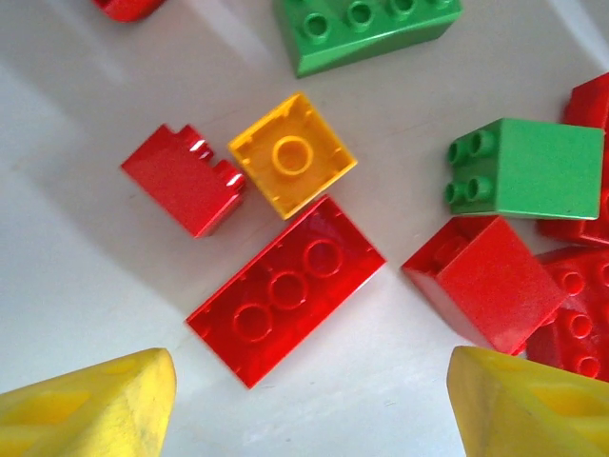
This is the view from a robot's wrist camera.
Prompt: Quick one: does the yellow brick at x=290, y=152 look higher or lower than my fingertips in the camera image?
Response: higher

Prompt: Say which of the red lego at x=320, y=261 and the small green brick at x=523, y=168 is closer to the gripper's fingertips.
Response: red lego

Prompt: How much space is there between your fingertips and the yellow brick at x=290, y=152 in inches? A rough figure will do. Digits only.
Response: 3

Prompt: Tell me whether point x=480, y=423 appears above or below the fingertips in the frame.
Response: below

